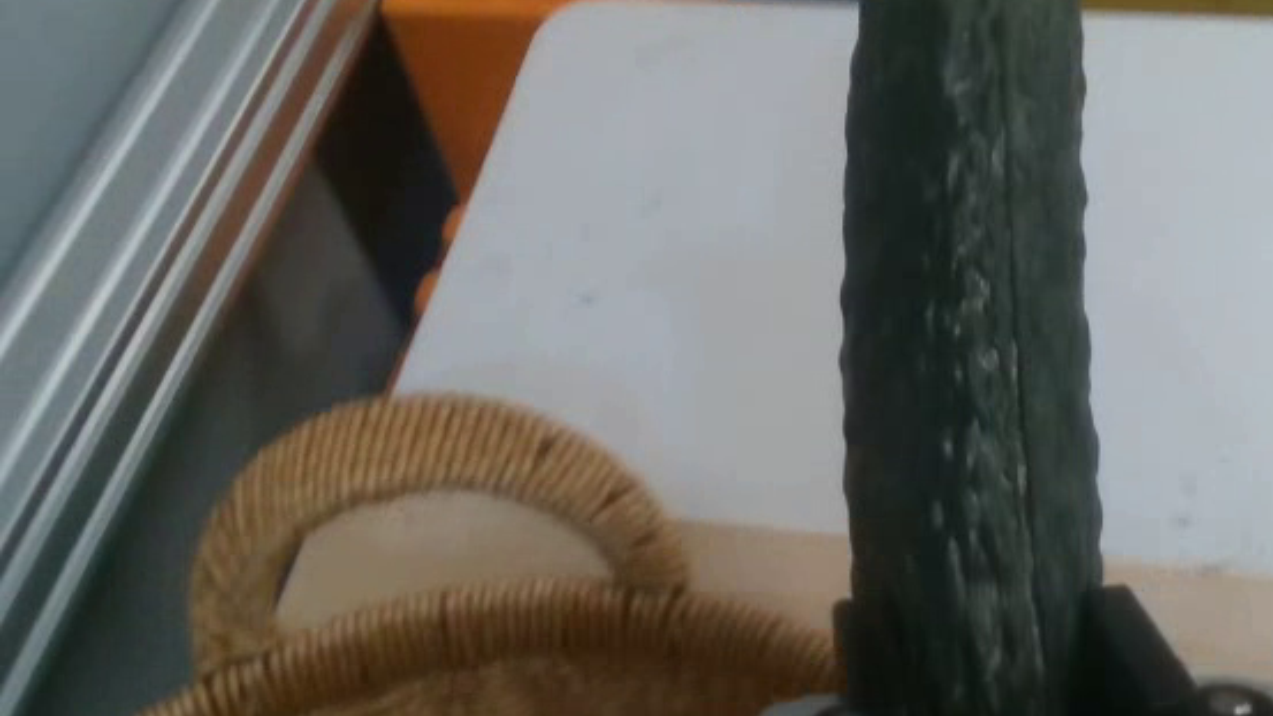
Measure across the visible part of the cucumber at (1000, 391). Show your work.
True size ≈ 3.1 cm
Edges: (844, 398), (1090, 387)
Size in the image = √((1090 − 844)² + (398 − 387)²) = 246 px
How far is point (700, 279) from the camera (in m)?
0.48
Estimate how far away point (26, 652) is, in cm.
51.6
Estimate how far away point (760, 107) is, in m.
0.53
